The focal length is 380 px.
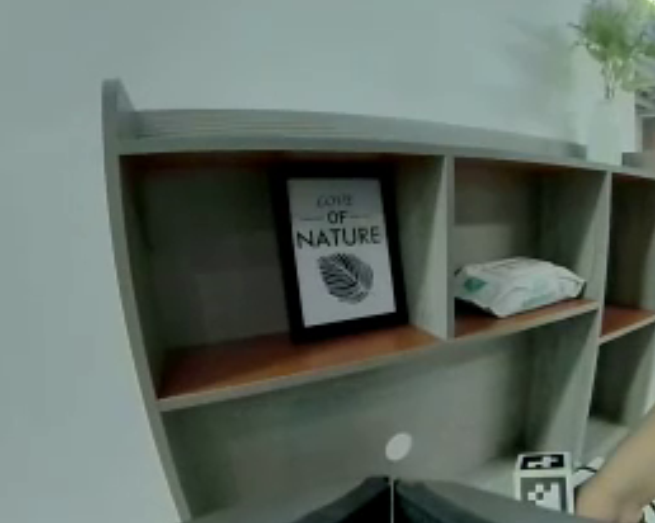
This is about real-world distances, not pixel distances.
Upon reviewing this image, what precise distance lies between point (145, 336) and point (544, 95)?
692 millimetres

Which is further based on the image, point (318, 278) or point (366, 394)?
point (366, 394)

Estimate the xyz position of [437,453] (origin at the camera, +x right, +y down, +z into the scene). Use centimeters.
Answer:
(18.4, 33.2, 59.5)

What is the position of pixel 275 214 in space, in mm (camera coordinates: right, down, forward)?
(-60, -54, 447)

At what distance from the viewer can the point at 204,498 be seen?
1.456 ft

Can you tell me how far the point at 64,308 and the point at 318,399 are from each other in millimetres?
330

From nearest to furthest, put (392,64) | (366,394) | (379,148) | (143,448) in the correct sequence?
(379,148)
(143,448)
(392,64)
(366,394)

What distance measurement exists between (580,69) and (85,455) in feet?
3.304

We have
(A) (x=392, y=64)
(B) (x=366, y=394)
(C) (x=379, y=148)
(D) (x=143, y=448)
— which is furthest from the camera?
(B) (x=366, y=394)

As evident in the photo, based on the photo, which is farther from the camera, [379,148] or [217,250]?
[217,250]

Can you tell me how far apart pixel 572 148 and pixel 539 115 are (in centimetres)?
10.4

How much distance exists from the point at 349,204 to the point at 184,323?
9.48 inches

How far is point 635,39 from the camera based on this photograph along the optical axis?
443 millimetres

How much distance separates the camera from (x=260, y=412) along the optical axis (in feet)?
1.572

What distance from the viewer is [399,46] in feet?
1.591

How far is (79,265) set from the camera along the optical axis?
15.44 inches

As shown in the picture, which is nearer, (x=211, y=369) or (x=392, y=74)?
(x=211, y=369)

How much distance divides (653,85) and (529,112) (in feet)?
14.714

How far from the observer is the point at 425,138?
0.506m

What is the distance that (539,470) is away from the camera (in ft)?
1.142

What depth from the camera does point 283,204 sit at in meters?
0.445

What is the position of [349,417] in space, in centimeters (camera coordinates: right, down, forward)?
(2.7, 22.5, 52.6)

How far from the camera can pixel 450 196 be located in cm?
39.1
